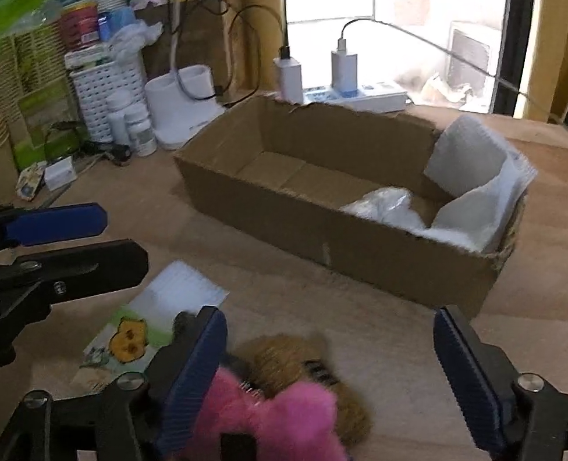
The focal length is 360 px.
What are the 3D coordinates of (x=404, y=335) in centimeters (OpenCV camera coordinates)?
(7.5, 6.8, 21.1)

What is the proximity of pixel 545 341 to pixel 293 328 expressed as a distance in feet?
0.561

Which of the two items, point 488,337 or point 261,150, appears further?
point 261,150

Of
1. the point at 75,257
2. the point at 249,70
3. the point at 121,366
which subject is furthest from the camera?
the point at 249,70

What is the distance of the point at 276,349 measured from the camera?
6.56 inches

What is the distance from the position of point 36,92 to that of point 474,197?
0.511 metres

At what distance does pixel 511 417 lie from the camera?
0.196ft

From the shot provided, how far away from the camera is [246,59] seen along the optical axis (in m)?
0.558

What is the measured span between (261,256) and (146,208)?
0.460 feet

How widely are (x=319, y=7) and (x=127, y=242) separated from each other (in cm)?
199.8

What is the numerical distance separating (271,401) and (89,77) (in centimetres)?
44.6

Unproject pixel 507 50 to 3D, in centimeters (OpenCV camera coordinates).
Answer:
(74.5, -61.4, 93.0)

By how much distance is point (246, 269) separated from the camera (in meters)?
0.270

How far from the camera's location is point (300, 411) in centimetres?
12.3

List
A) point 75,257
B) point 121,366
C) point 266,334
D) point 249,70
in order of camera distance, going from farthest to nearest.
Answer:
point 249,70
point 266,334
point 121,366
point 75,257

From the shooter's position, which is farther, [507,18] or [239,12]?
[507,18]

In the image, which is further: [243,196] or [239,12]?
[239,12]

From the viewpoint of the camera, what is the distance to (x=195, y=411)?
0.084 m

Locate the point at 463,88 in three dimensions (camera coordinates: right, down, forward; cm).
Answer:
(99.0, -79.8, 171.1)

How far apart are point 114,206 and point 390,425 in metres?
0.326

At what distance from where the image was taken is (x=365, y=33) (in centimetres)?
175.7

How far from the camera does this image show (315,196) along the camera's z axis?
0.319m

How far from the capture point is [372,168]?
1.045ft
